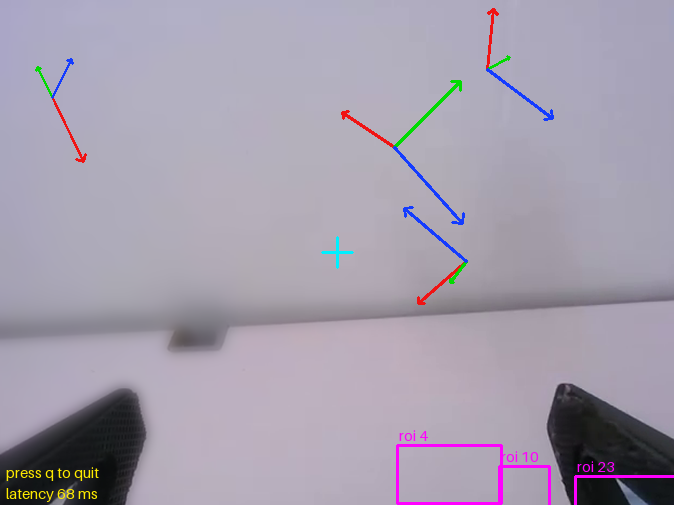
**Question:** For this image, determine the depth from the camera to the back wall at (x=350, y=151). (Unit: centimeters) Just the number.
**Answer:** 35.6

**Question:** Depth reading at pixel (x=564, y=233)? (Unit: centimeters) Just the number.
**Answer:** 38.9

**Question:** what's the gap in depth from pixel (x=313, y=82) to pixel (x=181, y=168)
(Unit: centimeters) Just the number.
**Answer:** 5.7

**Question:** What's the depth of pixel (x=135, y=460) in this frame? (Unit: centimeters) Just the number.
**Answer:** 9.3

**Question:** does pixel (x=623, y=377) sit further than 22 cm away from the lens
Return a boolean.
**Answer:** true

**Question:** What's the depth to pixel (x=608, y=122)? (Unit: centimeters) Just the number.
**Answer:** 32.3

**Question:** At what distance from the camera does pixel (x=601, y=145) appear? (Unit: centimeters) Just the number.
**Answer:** 33.4

